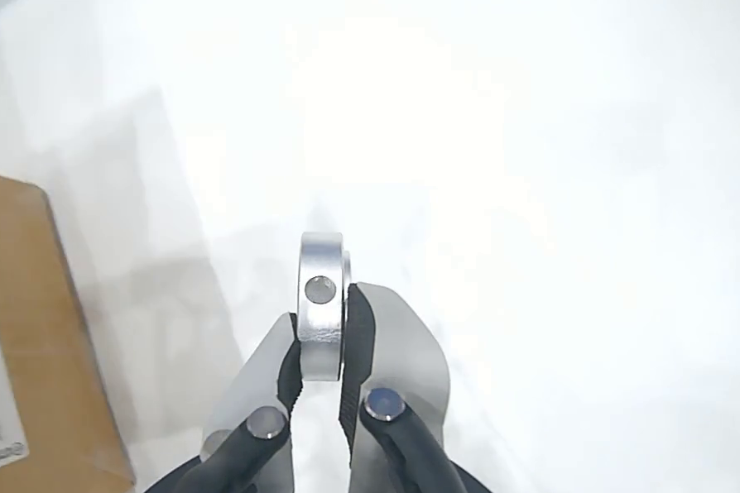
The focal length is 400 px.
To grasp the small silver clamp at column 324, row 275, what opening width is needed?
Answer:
Probably around 0.5 inches.
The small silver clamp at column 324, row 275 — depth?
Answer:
The small silver clamp at column 324, row 275 sits about 4.3 inches away.
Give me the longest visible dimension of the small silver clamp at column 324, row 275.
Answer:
I'd guess 1.6 inches.
